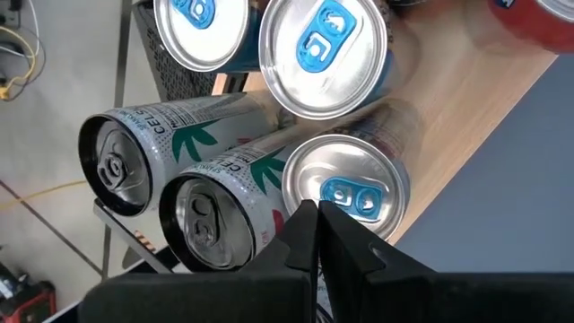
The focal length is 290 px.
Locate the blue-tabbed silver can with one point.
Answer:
(308, 194)

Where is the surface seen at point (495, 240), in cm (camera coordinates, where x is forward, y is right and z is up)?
(25.2, 18.1, -6.6)

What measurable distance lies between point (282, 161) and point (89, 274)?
278.4cm

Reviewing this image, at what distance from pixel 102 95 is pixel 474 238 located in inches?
77.39

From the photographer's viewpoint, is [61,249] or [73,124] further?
[61,249]

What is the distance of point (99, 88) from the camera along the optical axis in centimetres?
169.0

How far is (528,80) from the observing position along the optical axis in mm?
185

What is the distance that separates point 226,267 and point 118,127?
0.086 metres

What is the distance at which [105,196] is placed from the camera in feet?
0.522

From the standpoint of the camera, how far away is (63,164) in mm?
2069

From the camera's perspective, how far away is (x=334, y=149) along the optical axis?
117 mm

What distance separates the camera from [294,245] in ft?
0.231

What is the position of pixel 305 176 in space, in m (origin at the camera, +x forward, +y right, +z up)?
(0.125, 0.007, -0.005)

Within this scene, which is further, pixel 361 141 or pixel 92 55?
pixel 92 55

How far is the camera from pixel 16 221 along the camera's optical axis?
105.20 inches

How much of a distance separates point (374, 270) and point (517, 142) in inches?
9.51

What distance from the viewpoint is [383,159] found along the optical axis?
110 millimetres

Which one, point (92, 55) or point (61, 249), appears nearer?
point (92, 55)
